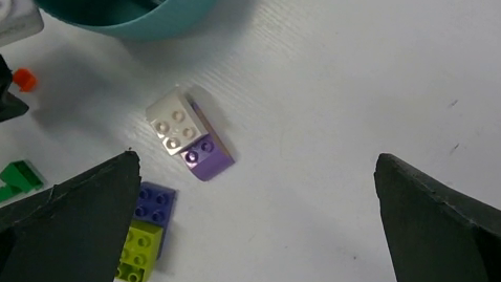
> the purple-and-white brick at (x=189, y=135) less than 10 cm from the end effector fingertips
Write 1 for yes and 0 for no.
0
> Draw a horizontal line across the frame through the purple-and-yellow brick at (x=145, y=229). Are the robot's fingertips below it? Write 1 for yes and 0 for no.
0.
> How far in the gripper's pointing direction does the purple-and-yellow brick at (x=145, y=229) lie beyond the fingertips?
Approximately 6.5 cm.
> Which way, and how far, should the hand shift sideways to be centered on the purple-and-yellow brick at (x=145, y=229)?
Around 10.1 cm left.
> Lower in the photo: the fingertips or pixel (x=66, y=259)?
Pixel (x=66, y=259) is lower in the photo.
